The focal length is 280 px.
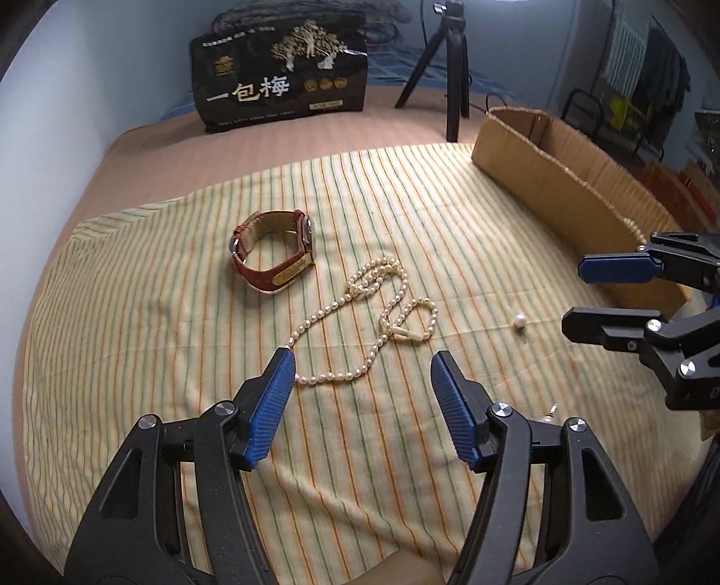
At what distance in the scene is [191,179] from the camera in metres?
0.239

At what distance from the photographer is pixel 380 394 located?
0.438 feet

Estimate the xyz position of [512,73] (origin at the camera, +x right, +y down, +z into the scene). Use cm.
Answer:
(105.1, -147.0, 128.9)

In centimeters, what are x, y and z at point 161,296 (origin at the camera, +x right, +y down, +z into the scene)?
(-13.7, 0.8, 15.5)

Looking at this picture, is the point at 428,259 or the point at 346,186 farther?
the point at 346,186

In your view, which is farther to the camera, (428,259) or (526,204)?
(526,204)

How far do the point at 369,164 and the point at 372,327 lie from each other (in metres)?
0.168

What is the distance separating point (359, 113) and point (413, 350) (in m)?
0.343

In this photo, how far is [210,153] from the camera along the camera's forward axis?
0.890 ft

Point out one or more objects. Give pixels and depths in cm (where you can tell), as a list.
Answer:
- pearl necklace (335,305)
- red-strapped watch (275,252): 18.4 cm
- cardboard box (540,180): 19.1 cm
- striped cloth (135,315): 14.6 cm
- single pearl earring (521,321): 15.2 cm
- black printed bag (279,77): 27.9 cm

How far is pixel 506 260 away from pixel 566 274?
60 mm

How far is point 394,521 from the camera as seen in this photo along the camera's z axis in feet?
0.316

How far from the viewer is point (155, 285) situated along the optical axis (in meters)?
0.160

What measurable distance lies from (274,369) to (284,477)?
0.061 meters

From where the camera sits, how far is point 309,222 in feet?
0.576

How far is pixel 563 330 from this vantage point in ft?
0.358

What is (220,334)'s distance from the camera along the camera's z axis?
146mm

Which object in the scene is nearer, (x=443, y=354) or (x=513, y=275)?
(x=443, y=354)
